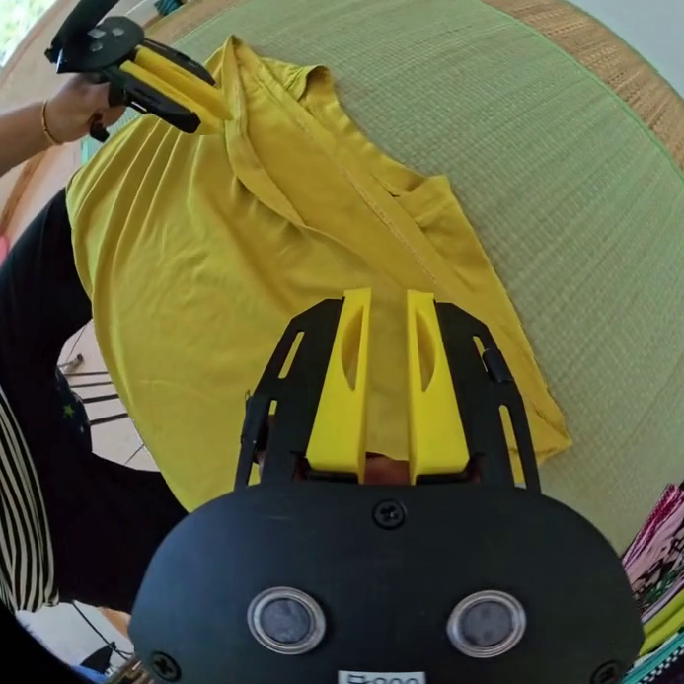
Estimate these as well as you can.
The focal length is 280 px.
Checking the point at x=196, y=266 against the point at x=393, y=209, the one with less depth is the point at x=393, y=209.
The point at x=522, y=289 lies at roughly 221 millimetres from the camera.
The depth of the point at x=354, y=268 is 240 millimetres.
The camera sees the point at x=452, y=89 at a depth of 226 millimetres.
